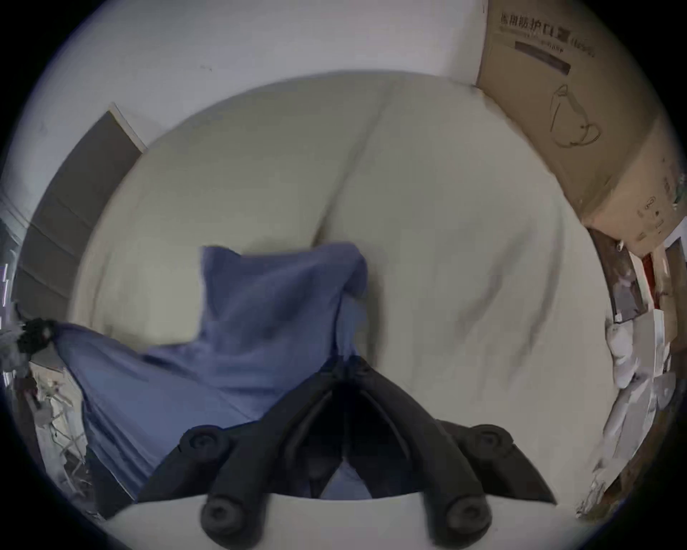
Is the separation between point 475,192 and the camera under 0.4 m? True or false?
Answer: true
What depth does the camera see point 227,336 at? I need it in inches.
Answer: approximately 5.7 in
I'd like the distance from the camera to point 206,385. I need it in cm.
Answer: approximately 13.8 cm
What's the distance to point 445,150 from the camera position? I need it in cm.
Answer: approximately 21.5 cm
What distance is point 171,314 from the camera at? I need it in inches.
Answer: approximately 6.8 in
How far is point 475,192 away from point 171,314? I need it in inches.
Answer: approximately 14.6 in
